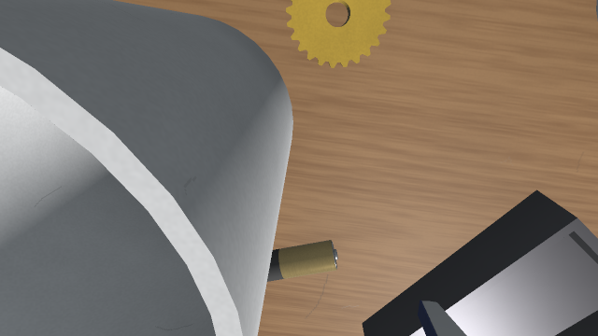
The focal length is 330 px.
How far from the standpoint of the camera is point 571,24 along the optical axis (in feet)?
0.398

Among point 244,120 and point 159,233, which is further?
point 159,233

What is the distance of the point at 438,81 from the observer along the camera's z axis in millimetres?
130

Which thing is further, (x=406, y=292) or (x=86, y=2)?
(x=406, y=292)

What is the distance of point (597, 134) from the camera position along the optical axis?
5.38 inches

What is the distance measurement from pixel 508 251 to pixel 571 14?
95 millimetres

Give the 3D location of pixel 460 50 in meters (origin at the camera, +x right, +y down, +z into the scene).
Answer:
(0.063, -0.046, 0.126)

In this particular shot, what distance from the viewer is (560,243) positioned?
0.154 m

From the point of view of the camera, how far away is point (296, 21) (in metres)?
0.116

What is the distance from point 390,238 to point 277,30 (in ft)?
0.353

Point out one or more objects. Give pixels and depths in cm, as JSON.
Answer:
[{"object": "battery", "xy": [303, 261], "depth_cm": 15.0}, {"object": "mug", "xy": [165, 147], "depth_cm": 3.3}, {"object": "gear", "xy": [337, 38], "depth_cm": 11.8}, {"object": "tray", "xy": [521, 298], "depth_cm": 16.7}]

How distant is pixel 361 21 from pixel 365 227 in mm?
92

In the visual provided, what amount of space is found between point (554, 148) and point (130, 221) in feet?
0.583

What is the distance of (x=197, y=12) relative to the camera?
124mm

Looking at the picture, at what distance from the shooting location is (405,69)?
0.129m

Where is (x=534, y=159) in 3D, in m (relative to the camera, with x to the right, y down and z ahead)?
(0.102, -0.003, 0.142)

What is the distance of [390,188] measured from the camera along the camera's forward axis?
149mm
